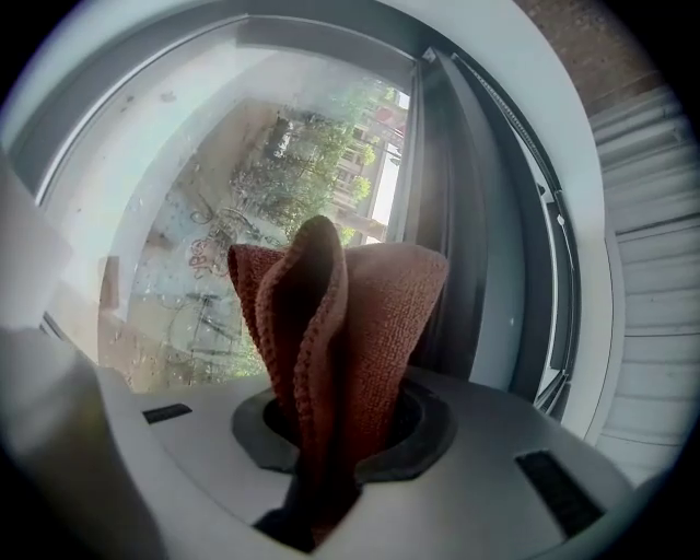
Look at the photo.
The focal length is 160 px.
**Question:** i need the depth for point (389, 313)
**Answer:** 6.3cm.

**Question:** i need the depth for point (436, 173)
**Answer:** 13.0cm.

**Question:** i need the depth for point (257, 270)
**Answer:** 6.7cm.

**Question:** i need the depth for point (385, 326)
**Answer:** 6.2cm.

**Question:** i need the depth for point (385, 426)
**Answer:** 5.4cm.

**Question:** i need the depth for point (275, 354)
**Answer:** 5.4cm.

